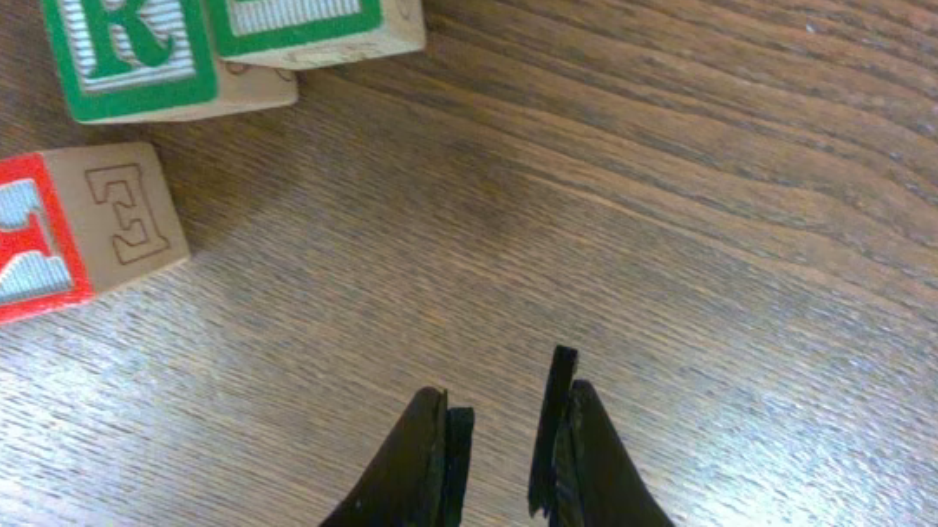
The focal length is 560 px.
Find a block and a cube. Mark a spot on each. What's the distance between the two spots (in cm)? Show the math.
Block: pixel (54, 224), depth ≈ 10.4 cm
Cube: pixel (144, 73), depth ≈ 9.5 cm
Difference across the image ≈ 3.4 cm
Depth difference = 10.4 − 9.5 = 0.9 cm
Distance = √(difference across the image² + depth difference²) = √(3.4² + 0.9²) = 3.5 cm
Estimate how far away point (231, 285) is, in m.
0.135
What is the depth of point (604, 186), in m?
0.117
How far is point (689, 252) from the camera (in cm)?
11.7
